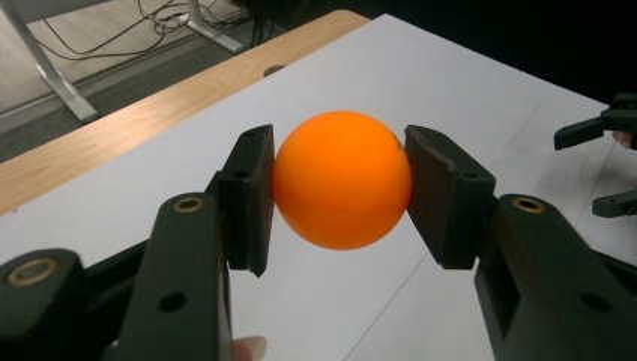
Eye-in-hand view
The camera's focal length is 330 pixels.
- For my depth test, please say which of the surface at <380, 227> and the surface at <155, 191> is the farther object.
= surface at <155, 191>
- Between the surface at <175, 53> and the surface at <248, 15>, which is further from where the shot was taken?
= surface at <248, 15>
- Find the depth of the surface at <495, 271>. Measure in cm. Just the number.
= 7.7
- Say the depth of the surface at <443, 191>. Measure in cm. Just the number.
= 8.5
